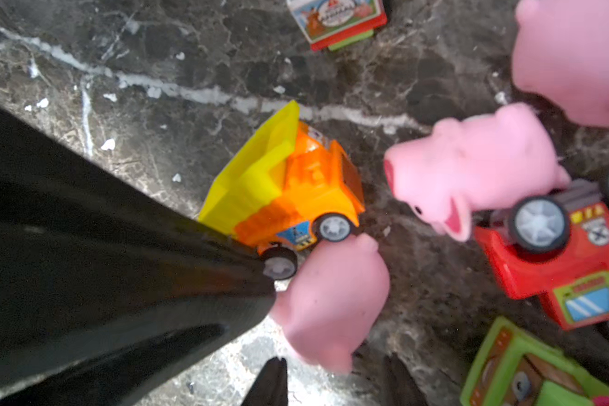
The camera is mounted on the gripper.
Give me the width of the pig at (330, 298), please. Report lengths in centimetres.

2.9 centimetres

